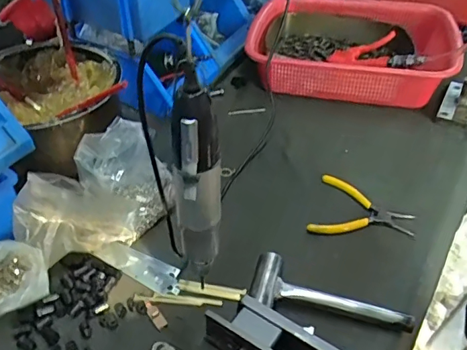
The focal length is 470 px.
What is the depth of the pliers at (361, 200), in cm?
63.7
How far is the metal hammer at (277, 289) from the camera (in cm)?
53.8
